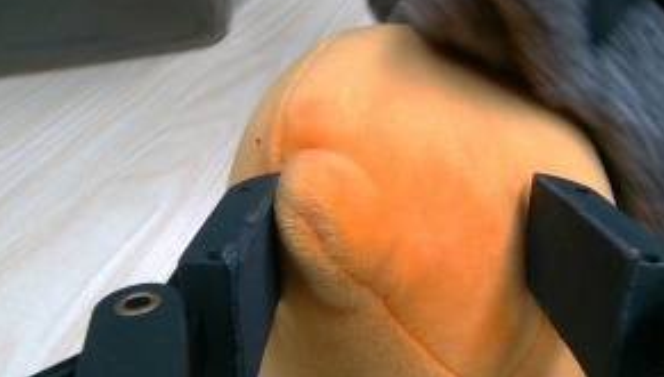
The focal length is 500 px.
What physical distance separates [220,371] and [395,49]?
0.082 metres

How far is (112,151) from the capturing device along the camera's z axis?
240 millimetres

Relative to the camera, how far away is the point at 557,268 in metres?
0.086

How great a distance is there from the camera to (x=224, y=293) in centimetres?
7.0

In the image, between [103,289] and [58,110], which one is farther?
[58,110]

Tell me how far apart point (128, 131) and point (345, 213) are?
0.642ft

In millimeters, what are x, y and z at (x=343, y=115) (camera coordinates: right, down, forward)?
(2, -15, 99)

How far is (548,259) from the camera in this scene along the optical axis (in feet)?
0.293

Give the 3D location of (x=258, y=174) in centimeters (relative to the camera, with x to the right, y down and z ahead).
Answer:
(-1.5, -0.3, 10.8)

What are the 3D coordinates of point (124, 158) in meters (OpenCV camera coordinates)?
(-0.097, -0.014, 0.238)

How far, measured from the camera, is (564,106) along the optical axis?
111 millimetres

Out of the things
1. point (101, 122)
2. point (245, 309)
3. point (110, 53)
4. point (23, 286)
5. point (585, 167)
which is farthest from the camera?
point (110, 53)

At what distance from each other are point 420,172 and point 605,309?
0.040 m

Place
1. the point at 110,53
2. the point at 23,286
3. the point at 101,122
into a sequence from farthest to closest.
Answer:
1. the point at 110,53
2. the point at 101,122
3. the point at 23,286

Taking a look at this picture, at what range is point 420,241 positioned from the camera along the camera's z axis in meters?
0.092

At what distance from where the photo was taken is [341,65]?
0.361 feet

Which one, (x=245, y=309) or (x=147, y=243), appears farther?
(x=147, y=243)

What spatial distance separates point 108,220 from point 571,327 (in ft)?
0.616

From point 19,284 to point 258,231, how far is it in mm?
154

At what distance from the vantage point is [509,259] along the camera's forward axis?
0.312 feet

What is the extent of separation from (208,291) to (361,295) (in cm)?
3.0

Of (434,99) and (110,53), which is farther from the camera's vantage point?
(110,53)

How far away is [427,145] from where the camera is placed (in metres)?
0.100
